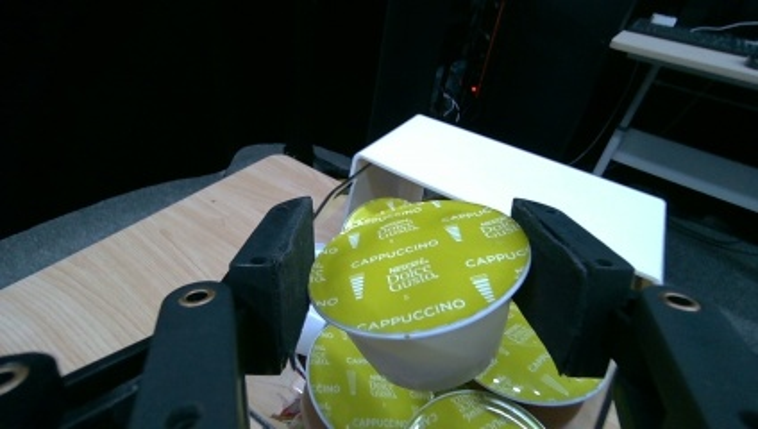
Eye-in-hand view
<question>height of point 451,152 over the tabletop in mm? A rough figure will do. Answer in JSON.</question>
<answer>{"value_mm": 249}</answer>
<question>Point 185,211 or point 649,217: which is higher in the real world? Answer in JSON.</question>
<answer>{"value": "point 649,217"}</answer>
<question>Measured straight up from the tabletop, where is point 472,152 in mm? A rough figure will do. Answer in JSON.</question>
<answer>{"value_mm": 249}</answer>
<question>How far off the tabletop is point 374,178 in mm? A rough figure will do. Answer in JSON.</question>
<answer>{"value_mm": 236}</answer>
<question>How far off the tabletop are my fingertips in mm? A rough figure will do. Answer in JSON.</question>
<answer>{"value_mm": 270}</answer>
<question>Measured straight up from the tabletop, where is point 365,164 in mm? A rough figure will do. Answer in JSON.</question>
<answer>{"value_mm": 242}</answer>
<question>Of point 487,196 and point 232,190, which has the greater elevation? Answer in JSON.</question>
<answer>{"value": "point 487,196"}</answer>
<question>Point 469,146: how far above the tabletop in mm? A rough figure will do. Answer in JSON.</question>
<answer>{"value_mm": 249}</answer>
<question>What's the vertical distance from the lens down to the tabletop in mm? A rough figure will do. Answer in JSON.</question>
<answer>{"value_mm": 347}</answer>
